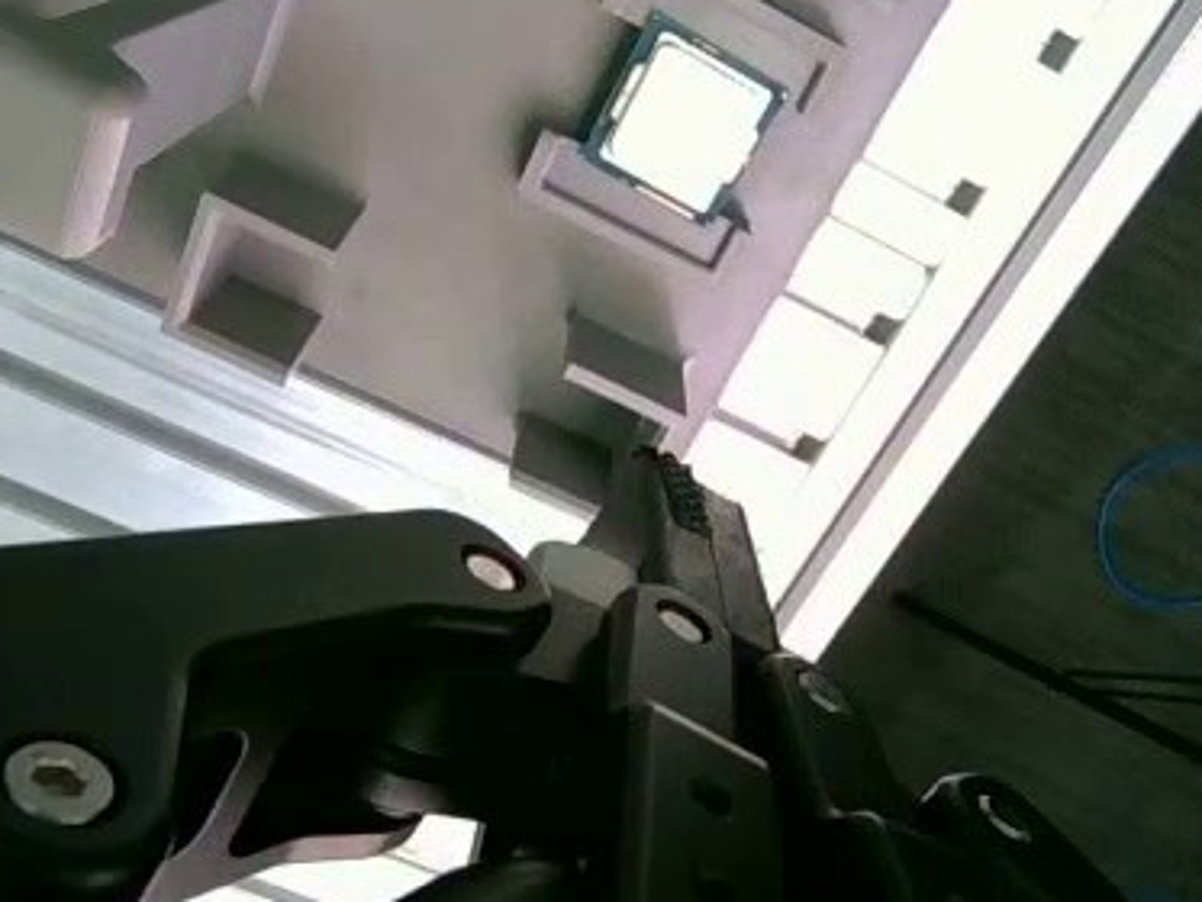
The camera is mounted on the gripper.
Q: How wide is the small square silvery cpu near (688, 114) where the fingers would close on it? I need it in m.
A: It measures about 0.036 m.
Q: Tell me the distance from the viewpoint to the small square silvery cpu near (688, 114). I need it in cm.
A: Somewhere near 30.4 cm.
